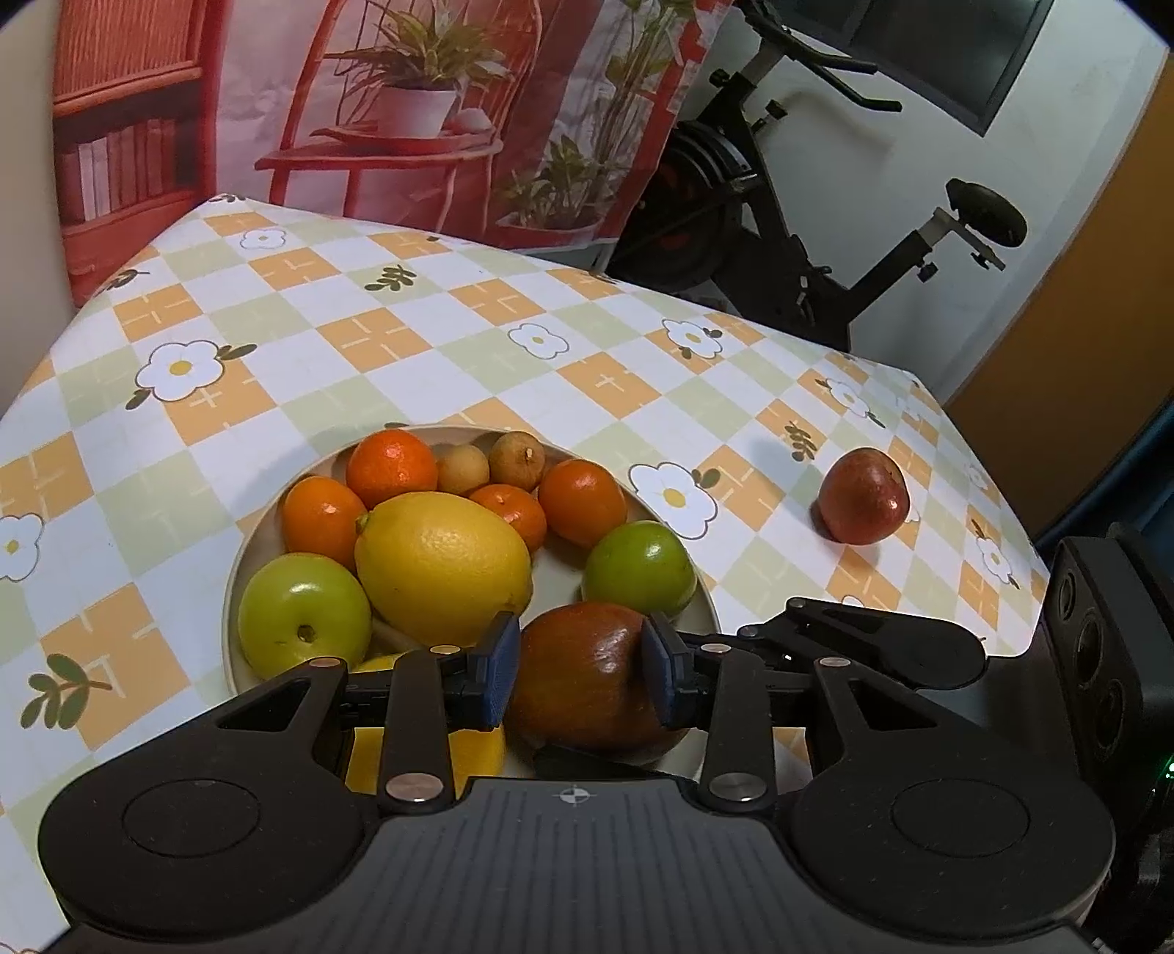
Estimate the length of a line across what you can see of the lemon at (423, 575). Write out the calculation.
Real size ~ 5.3 cm
Edges: (375, 607), (506, 522)
Size in pixels = sqrt((506 - 375)**2 + (607 - 522)**2) = 156 px
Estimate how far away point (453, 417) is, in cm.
29.2
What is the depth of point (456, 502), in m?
0.18
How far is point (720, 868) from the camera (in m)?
0.05
